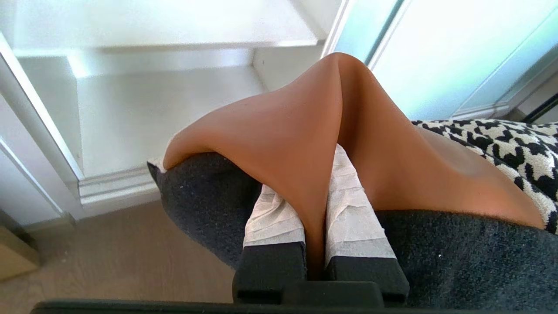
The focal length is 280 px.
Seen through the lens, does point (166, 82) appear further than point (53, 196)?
Yes

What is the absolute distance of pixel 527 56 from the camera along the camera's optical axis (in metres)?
1.236

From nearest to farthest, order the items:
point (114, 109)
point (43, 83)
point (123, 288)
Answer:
point (43, 83) < point (123, 288) < point (114, 109)

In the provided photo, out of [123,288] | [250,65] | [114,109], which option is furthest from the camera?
[250,65]

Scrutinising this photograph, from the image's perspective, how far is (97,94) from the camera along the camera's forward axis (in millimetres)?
967

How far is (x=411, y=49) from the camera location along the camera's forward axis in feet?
2.683

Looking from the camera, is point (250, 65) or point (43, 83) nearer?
point (43, 83)

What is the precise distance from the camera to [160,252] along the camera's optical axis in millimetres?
839

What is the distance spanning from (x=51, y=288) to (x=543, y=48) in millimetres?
2020

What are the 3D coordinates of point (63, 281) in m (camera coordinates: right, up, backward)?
(-0.571, -0.319, -0.742)

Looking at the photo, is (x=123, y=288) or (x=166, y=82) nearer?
(x=123, y=288)

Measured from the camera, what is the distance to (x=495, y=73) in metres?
1.245

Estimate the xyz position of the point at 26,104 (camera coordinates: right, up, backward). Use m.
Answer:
(-0.456, 0.101, -0.507)

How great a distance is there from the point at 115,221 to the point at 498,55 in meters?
1.504

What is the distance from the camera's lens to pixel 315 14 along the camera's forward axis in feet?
2.319

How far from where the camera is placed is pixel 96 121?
91.9 cm

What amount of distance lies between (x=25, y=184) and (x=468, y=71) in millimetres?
1448

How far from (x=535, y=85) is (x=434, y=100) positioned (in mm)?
864

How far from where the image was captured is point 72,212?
2.557 feet

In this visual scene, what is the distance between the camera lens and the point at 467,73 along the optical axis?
1109 mm

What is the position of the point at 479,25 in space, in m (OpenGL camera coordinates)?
(0.623, 0.420, -0.872)

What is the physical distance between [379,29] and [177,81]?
75.1cm

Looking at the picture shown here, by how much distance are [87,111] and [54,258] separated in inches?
18.14
